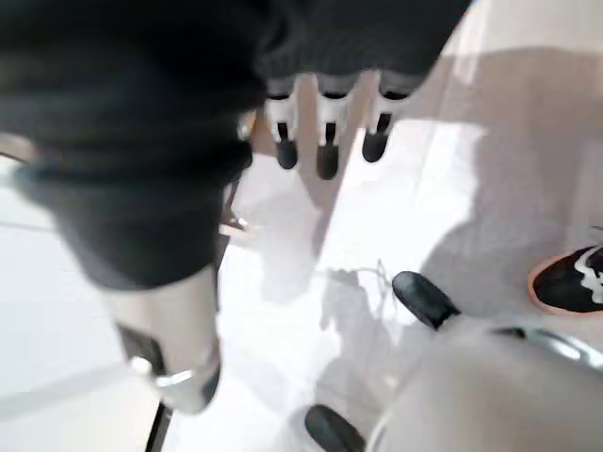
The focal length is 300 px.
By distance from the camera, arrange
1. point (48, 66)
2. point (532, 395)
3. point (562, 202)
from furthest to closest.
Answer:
point (562, 202)
point (532, 395)
point (48, 66)

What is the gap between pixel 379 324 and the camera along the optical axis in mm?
599

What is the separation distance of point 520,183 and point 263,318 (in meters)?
0.587

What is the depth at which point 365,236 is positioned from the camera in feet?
2.051

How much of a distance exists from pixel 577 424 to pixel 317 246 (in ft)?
1.778

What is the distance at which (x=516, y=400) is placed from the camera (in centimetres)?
15.0

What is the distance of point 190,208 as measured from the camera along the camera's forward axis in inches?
2.46

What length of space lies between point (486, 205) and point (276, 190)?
0.434 m

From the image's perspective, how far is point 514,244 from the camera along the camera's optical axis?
52.5 centimetres

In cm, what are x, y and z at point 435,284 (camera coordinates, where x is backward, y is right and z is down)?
(-56.9, 28.3, 8.5)

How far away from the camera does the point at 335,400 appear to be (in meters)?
0.623

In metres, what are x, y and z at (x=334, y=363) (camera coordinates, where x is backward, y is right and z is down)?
(-0.630, 0.101, 0.259)

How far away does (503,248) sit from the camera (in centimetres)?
53.2

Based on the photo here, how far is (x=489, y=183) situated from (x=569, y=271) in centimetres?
20.7

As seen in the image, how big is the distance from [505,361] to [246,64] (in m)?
0.213

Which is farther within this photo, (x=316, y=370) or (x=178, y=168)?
(x=316, y=370)

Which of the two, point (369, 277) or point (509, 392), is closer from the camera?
point (509, 392)

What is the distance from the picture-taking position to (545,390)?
0.151 meters

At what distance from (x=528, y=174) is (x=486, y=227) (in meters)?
0.113

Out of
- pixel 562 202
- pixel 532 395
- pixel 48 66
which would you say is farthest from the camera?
pixel 562 202

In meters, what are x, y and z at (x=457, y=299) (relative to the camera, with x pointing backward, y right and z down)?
(-0.553, 0.315, 0.110)

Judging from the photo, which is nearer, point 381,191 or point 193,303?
point 193,303

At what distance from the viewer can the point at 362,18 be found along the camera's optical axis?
0.061m
